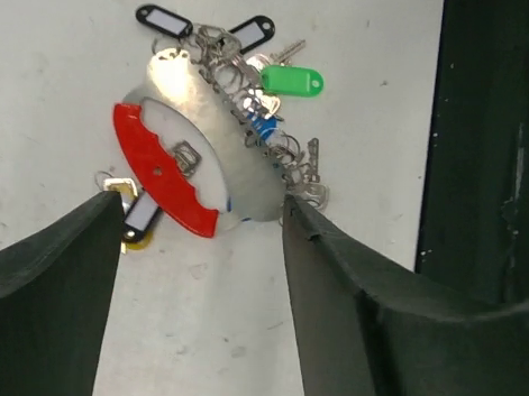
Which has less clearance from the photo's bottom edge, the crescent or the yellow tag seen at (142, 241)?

the yellow tag

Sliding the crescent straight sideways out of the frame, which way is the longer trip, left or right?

right

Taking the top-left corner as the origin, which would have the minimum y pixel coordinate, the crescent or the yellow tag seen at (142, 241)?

the crescent

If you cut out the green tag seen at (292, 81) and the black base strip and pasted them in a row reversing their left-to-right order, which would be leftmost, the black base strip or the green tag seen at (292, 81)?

the black base strip

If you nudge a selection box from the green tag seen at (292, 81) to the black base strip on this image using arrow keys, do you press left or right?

right

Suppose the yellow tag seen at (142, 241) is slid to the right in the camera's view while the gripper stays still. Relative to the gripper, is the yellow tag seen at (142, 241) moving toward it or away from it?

toward it

